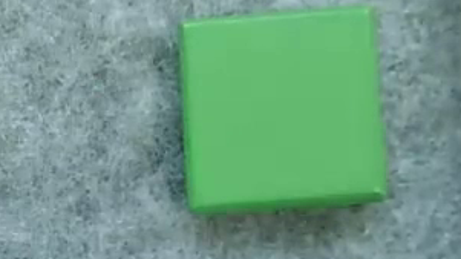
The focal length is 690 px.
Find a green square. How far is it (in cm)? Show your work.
Position in the image: (284, 108)
Opposite edges: (182, 115), (380, 104)
Apparent size = sqrt((380 - 182)**2 + (115 - 104)**2) = 198 px
Real size ~ 3.4 cm
Depth = focal length * real size / apparent size = 690 * 3.4 / 198 = 11.8 cm
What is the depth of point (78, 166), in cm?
13.5
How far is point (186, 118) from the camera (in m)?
0.124
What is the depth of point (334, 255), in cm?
12.8
